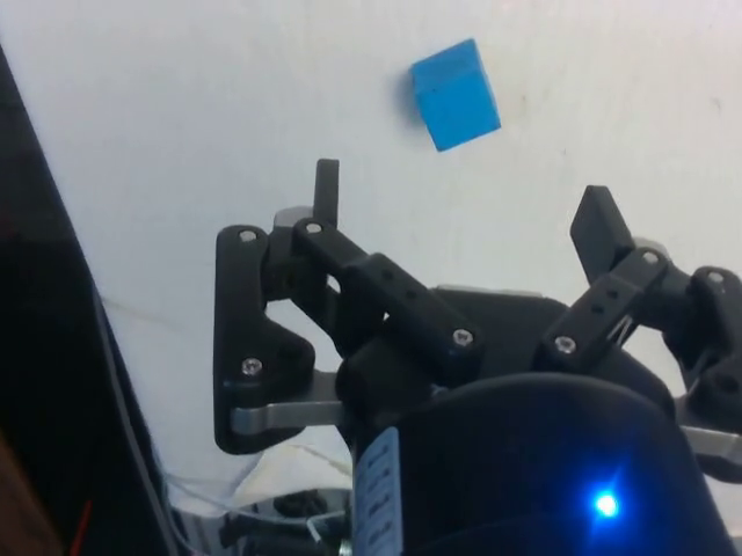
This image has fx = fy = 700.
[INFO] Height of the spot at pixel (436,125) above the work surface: 5.3 cm
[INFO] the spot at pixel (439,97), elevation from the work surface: 5.3 cm
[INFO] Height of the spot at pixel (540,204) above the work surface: 0.0 cm
